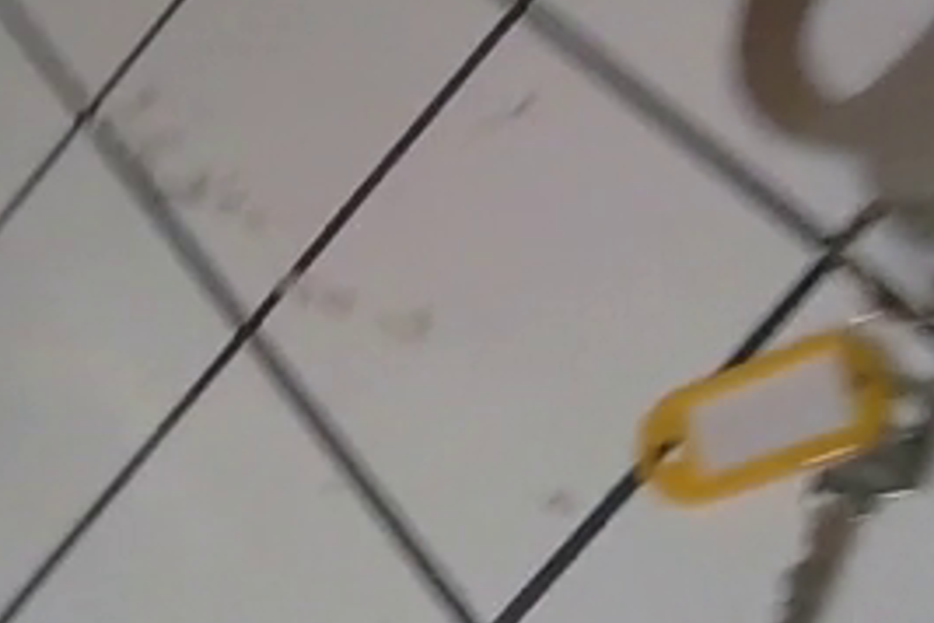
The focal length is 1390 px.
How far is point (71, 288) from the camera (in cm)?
36.8
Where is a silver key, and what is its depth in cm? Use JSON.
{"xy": [865, 481], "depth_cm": 23.8}
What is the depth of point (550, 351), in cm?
28.1
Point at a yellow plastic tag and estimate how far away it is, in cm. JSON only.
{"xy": [802, 407], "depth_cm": 24.9}
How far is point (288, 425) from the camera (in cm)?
31.1
